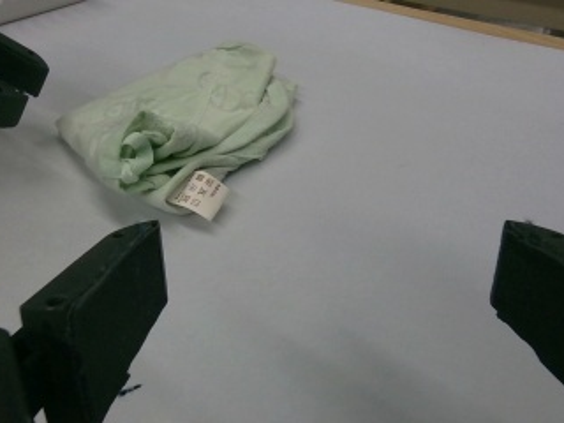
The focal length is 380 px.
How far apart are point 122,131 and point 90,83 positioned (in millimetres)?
138

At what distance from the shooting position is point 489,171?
0.199m

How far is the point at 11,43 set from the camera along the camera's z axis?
0.691 ft

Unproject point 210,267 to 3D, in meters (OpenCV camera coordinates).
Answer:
(-0.030, 0.023, 0.161)

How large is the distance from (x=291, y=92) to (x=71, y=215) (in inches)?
5.81

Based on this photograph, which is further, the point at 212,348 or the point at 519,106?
the point at 519,106

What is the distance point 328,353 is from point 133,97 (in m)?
0.182

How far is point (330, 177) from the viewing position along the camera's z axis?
0.200 meters

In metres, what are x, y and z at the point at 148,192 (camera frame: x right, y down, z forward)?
(-0.061, -0.009, 0.178)

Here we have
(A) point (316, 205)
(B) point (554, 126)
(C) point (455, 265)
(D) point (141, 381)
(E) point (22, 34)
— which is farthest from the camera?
(E) point (22, 34)

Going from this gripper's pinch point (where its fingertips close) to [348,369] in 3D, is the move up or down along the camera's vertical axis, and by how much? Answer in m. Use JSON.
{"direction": "down", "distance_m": 0.047}

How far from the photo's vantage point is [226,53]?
26.2 centimetres

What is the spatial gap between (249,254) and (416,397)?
83 mm

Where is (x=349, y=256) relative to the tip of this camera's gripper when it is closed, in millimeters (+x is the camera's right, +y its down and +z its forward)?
(17, 13, 51)

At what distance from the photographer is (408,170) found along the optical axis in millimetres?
202

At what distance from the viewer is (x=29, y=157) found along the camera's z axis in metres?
0.219

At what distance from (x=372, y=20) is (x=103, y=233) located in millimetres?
315

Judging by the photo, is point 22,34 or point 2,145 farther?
point 22,34

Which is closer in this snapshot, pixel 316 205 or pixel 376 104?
pixel 316 205

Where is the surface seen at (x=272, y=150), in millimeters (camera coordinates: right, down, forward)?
(-5, -34, 218)

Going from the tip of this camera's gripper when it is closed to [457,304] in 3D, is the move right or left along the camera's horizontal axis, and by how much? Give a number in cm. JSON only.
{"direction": "right", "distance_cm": 5.5}

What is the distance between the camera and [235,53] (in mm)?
260

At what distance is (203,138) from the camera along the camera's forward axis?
0.636 feet

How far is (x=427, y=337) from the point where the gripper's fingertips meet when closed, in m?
0.060

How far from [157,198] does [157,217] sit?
1.1 cm

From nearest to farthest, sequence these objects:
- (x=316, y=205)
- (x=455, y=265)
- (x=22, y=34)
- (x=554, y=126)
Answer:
(x=455, y=265), (x=316, y=205), (x=554, y=126), (x=22, y=34)

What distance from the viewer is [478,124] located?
0.231 meters
